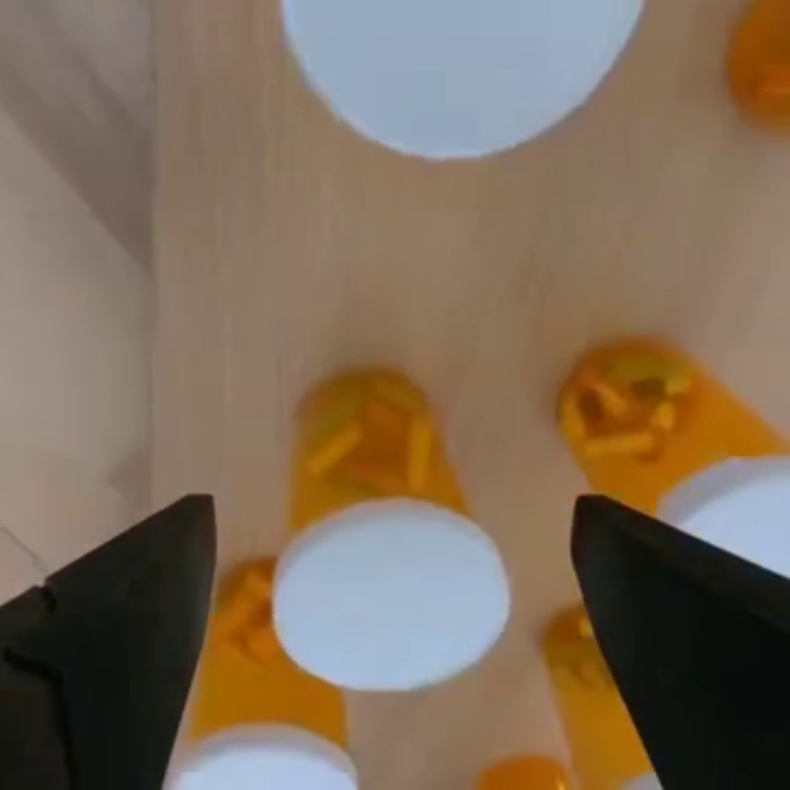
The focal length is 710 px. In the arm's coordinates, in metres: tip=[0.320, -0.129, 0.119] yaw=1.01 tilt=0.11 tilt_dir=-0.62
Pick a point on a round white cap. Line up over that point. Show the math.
Round white cap: at (391, 593)
Going straight down, the gripper lands at: (377, 331)
Gap right in the picture: about 0.000 m
Gap up in the picture: about -0.026 m
Picture right, in the arm's axes = (cos(yaw), sin(yaw)) = (cos(1.01), sin(1.01)) = (0.532, 0.847)
Picture up, in the arm's axes = (-sin(yaw), cos(yaw)) = (-0.847, 0.532)
Move = gap right * picture right + gap up * picture up = 0.000 * (0.532, 0.847) + (-0.026) * (-0.847, 0.532) = (0.022, -0.014) m
Target = tip + move = (0.320, -0.129) + (0.022, -0.014) = (0.342, -0.143) m
Length of the move = sqrt(0.022^2 + (-0.014)^2) = 0.026 m
Already lined up (within 0.02 m)? 0.026 >= 0.02, so no
